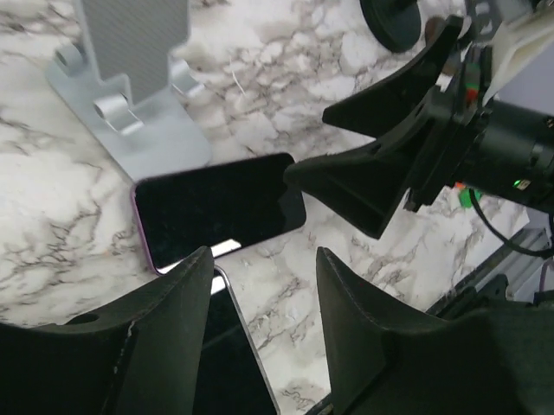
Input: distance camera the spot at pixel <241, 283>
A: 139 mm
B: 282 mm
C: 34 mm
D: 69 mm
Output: B
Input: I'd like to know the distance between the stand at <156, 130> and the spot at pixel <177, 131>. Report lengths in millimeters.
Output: 15 mm
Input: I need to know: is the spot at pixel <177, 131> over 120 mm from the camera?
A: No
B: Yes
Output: B
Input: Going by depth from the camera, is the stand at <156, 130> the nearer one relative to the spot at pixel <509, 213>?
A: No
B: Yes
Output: B
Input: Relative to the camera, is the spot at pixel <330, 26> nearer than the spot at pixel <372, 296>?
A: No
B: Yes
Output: A
